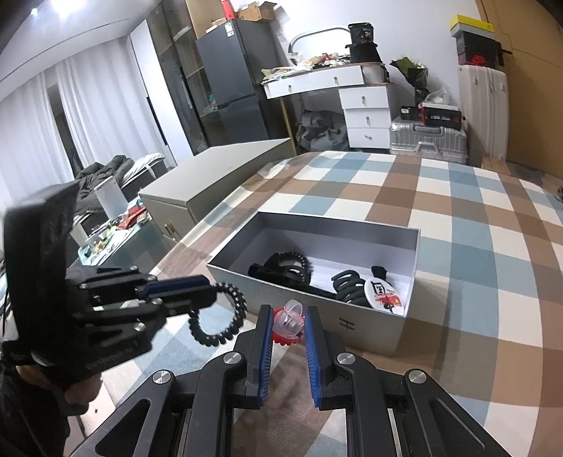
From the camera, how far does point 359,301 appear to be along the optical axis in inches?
6.45

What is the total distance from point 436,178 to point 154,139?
11.275 ft

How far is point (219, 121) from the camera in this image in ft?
7.363

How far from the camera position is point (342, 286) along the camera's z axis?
0.600 ft

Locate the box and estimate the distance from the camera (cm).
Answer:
[378,330], 14.1 cm

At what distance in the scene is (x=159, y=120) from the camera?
261.5 centimetres

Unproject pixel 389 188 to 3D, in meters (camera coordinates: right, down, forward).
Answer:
(0.189, -0.074, 0.379)

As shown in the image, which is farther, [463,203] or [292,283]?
[463,203]

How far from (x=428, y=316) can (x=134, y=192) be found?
1.770 m

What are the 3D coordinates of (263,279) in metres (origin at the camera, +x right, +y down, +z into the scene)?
(-0.017, 0.047, 0.214)

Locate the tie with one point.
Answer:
[222, 314]

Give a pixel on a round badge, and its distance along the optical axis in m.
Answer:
(383, 294), 0.169 m

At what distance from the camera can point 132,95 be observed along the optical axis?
235.1cm

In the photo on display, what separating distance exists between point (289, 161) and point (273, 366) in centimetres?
49.7

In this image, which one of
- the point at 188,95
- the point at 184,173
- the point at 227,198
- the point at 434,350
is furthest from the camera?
the point at 188,95

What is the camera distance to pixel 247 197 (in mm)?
477

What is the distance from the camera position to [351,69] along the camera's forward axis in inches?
49.02

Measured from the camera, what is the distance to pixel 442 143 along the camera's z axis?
101.3 cm

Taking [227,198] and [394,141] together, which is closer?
[227,198]

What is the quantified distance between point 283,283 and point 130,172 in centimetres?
169.5
